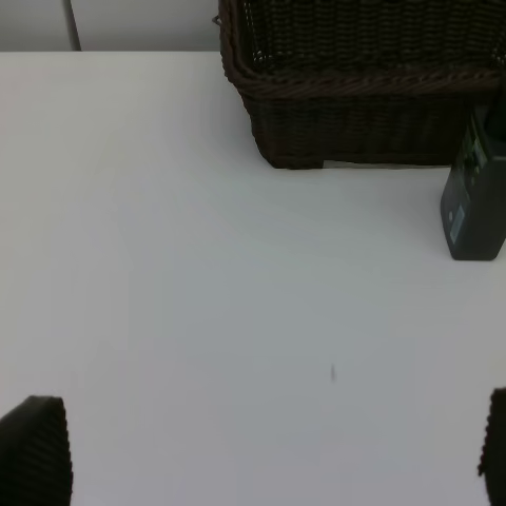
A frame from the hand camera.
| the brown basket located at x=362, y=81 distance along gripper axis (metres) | 0.367 |
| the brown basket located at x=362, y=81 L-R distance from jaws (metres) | right 0.073 |
